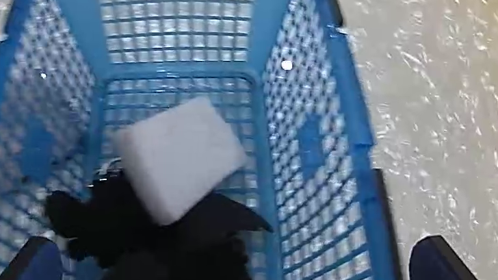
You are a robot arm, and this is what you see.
Measured in 3D, the distance from the blue plastic basket at pixel (132, 18) to the white textured towel at pixel (178, 154) is 121 millimetres.
The span of the white textured towel at pixel (178, 154) from edge to edge is 56 millimetres.
Judging by eye, the blue plastic basket at pixel (132, 18) is 303 millimetres from the camera.
